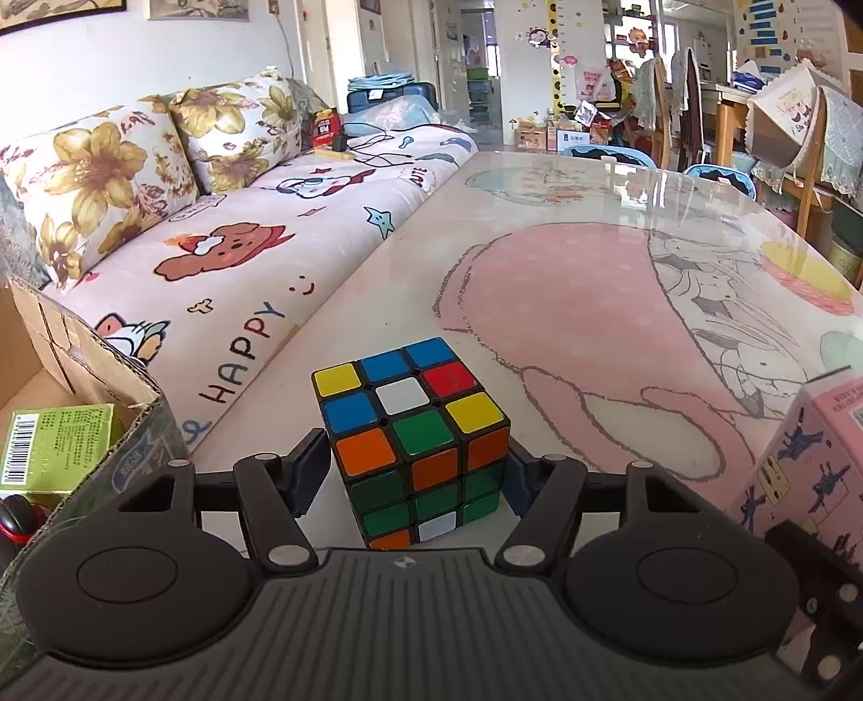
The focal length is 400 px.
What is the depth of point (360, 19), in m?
1.993
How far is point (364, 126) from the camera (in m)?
1.337
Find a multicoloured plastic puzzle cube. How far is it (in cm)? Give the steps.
Position in the image: (418, 434)
Endpoints: (338, 466), (504, 415)
Span in the image = √((504 - 338)² + (466 - 415)²) = 174 px
Actual span ≈ 4.7 cm
Distance = focal length × actual span / span in the image = 400 × 4.7 / 174 = 10.8 cm
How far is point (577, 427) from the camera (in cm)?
15.4
